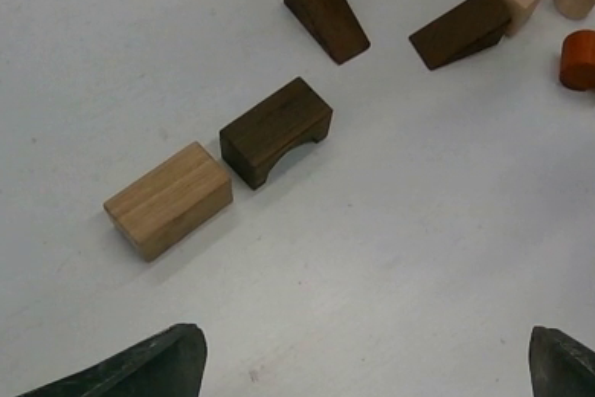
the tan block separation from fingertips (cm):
20
